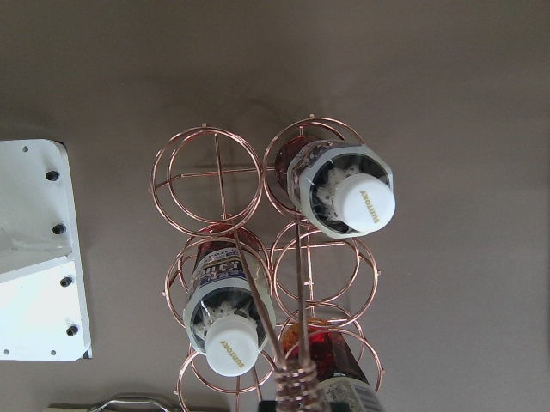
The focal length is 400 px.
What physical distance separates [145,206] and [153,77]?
140 mm

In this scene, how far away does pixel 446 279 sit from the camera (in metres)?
0.44

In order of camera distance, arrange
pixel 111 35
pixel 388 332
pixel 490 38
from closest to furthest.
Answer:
pixel 490 38, pixel 111 35, pixel 388 332

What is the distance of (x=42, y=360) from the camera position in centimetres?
49.6

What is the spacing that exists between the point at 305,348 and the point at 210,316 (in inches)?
3.46

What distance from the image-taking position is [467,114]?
40.7 centimetres

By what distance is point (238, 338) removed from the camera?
23.2 centimetres

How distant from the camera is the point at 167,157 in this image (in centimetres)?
43.9

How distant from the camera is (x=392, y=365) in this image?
0.46 metres

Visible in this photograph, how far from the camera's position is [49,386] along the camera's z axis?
50.2 cm

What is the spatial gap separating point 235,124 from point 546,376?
0.45m

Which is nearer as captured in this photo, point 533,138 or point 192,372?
point 533,138

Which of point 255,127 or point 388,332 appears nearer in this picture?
point 255,127

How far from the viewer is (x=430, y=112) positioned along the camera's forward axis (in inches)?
16.13

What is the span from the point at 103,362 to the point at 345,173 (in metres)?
0.41

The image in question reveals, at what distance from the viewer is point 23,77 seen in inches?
17.14

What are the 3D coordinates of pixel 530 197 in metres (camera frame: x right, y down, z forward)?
(0.267, -0.011, 0.417)

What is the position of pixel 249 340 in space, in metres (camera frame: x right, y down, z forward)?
(-0.015, 0.078, 0.235)

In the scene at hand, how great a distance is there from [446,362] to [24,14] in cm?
60.3

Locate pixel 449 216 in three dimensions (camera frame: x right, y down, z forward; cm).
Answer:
(18.6, 0.9, 42.7)

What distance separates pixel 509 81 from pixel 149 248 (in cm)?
42.1

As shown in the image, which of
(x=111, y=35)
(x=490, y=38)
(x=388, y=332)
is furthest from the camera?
(x=388, y=332)
